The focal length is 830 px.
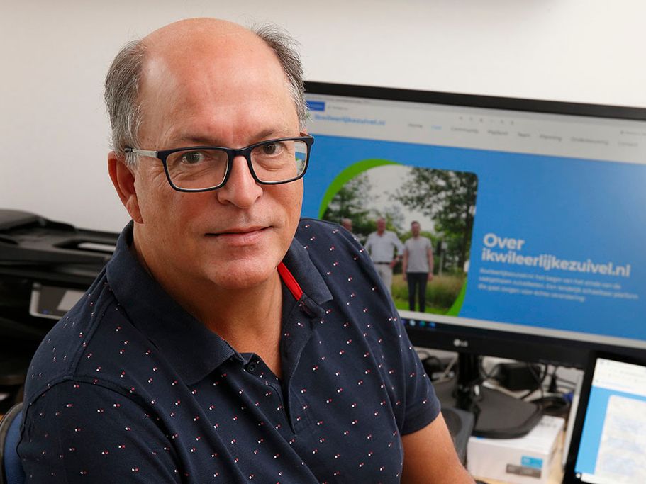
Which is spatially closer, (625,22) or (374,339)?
(374,339)

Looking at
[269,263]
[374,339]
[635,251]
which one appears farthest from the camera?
[635,251]

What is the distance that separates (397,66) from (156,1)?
55 cm

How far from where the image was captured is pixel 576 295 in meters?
1.41

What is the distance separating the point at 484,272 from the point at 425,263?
0.10m

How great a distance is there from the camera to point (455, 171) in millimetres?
1448

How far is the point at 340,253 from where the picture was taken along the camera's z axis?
118 cm

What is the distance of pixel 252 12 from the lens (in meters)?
1.77

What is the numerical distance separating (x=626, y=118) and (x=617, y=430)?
51 centimetres

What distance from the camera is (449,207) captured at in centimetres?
145

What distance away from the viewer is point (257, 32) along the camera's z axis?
3.13 ft

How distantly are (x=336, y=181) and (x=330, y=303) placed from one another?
440 mm

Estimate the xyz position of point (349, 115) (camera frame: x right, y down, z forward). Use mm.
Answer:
(48, -226, 1486)

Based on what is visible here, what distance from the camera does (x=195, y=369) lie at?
900 millimetres

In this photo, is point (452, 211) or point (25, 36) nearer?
point (452, 211)

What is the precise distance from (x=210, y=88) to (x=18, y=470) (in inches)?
17.9

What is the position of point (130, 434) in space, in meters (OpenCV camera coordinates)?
(-0.19, 0.19, 0.82)

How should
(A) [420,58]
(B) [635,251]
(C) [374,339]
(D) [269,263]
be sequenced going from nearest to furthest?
1. (D) [269,263]
2. (C) [374,339]
3. (B) [635,251]
4. (A) [420,58]

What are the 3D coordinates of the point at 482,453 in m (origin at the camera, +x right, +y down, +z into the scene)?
(0.27, 0.35, 1.38)

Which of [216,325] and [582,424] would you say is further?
[582,424]

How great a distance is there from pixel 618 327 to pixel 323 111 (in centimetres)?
63

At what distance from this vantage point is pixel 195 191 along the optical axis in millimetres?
852

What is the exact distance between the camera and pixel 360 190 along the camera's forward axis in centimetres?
149
